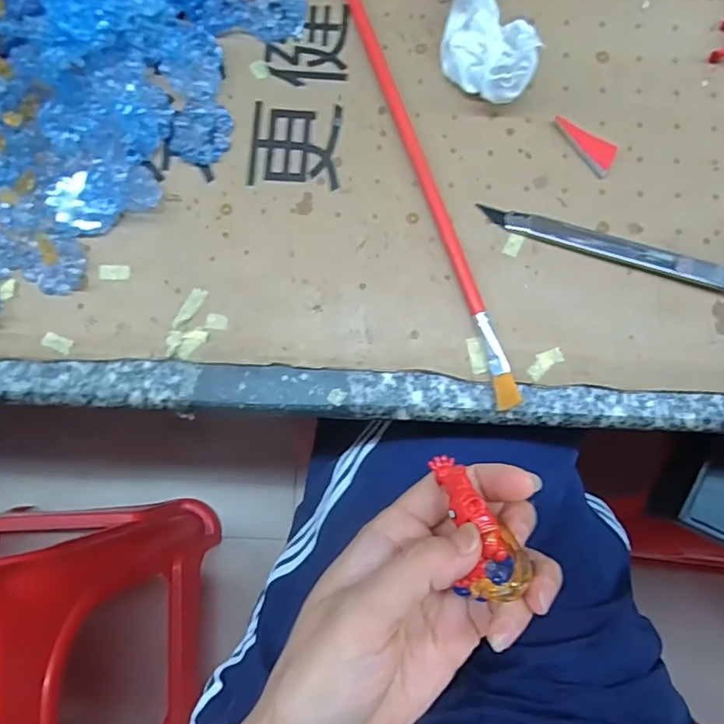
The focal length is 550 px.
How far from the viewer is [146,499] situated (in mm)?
1080

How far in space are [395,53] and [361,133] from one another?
0.05m

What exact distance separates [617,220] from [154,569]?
2.554ft

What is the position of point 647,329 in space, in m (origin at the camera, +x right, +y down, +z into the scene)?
(0.147, -0.016, 0.278)

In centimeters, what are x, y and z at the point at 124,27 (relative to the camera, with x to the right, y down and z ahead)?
(-12.2, -17.1, 30.8)

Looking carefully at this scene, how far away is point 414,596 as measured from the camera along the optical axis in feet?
0.59

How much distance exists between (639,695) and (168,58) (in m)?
0.50

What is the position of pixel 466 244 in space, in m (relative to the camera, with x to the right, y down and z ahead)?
(0.055, -0.061, 0.293)

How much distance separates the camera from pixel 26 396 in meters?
0.30

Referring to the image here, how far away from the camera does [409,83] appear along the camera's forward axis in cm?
31.4

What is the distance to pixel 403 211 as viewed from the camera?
0.983 feet

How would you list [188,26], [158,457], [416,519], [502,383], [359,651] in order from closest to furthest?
[359,651] < [416,519] < [502,383] < [188,26] < [158,457]

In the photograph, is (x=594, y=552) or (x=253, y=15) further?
(x=594, y=552)

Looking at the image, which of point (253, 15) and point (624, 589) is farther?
point (624, 589)

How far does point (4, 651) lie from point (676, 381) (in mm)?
618

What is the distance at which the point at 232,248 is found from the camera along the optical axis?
300mm

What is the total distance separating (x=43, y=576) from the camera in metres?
0.60

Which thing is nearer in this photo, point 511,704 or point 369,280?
point 369,280

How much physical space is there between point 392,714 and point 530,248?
228 mm

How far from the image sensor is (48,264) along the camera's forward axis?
0.979 ft

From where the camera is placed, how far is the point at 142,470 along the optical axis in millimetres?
1084

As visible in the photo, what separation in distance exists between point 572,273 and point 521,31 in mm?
120

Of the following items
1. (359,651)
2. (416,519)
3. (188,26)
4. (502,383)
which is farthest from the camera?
(188,26)
